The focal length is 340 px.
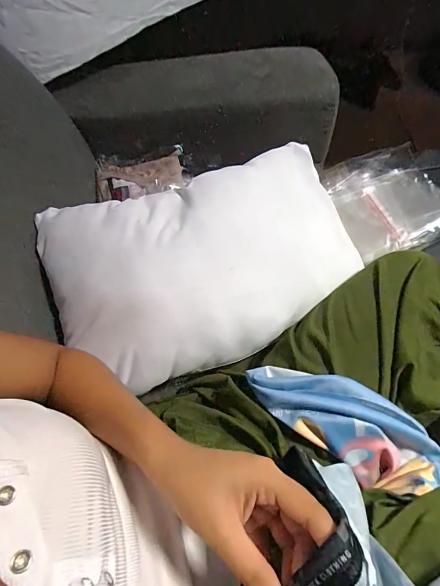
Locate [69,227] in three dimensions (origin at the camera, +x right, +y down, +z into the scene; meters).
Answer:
(-0.197, -0.086, 0.444)

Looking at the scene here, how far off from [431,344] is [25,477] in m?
0.433

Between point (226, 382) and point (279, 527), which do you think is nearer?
point (279, 527)

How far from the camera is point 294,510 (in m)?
0.198

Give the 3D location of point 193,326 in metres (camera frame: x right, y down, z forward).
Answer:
(-0.033, 0.043, 0.429)

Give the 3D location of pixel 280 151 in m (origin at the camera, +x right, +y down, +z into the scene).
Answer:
(0.099, -0.234, 0.558)

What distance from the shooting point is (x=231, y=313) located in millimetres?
447

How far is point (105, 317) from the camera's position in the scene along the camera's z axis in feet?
1.355

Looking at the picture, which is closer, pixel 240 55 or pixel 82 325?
pixel 82 325

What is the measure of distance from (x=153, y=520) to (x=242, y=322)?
0.250m

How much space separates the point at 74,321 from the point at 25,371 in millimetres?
120

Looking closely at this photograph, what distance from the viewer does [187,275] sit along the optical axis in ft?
1.389

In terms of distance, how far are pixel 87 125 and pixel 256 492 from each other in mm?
687

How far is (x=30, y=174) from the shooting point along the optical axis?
2.068 feet

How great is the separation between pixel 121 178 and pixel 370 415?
1.869 feet

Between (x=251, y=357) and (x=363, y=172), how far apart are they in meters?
0.421

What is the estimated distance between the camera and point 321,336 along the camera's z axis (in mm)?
433

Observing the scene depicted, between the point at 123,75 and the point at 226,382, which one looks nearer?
the point at 226,382

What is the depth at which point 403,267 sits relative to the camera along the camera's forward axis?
44.5 cm

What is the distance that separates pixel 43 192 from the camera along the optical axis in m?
0.658

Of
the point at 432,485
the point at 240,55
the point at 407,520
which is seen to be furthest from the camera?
the point at 240,55

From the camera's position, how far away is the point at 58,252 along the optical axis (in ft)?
1.402

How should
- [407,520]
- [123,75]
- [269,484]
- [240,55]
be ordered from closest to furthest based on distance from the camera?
[269,484] < [407,520] < [123,75] < [240,55]
